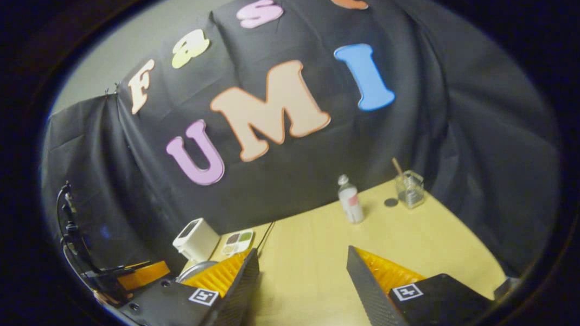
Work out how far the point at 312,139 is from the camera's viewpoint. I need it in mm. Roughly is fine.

639

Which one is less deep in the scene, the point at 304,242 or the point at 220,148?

point at 304,242

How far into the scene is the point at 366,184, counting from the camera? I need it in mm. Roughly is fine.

696

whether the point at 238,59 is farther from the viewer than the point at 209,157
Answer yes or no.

no

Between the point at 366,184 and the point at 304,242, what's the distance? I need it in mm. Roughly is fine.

383

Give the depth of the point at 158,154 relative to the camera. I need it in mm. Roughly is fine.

736

